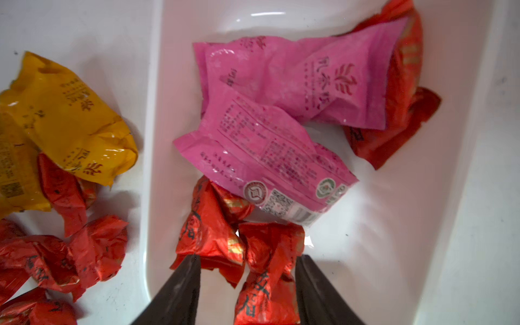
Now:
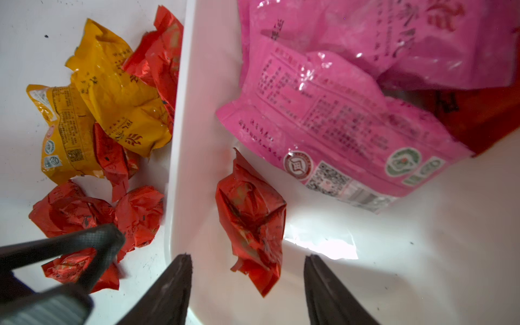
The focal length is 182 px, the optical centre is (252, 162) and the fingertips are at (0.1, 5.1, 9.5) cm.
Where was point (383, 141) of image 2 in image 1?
[314, 173]
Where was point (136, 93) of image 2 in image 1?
[90, 121]
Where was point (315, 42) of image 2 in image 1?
[263, 90]
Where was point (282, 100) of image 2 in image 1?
[242, 138]
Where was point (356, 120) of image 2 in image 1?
[297, 159]
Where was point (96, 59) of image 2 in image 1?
[40, 92]
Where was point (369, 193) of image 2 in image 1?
[305, 212]
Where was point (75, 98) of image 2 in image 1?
[8, 125]
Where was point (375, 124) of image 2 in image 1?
[309, 161]
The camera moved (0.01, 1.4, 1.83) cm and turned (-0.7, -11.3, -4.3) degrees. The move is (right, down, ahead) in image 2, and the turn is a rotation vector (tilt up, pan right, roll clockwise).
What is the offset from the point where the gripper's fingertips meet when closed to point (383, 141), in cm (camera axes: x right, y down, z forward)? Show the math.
In image 1: (314, 173)
Lens distortion: small, but non-square pixels can throw off triangulation
Depth by eye ≈ 8.0 cm
Right of the camera = (x − centre x) × depth / focal length = (383 − 252) × 8.0 / 182 = 5.8 cm
Down from the camera = (y − centre y) × depth / focal length = (141 − 162) × 8.0 / 182 = -0.9 cm
From the fingertips = (right, down, depth) − fingertips = (5.8, -0.9, 8.0) − (0.1, 5.1, 9.5) = (5.7, -6.0, -1.5) cm
Between the fingers? no
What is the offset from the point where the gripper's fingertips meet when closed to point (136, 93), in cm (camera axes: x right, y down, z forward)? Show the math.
In image 1: (90, 121)
Lens distortion: small, but non-square pixels can throw off triangulation
Depth by eye ≈ 16.1 cm
Right of the camera ≈ -10.2 cm
Down from the camera ≈ -5.7 cm
From the fingertips = (right, down, depth) − fingertips = (-10.2, -5.7, 16.1) − (0.1, 5.1, 9.5) = (-10.3, -10.8, 6.6) cm
Between the fingers? no
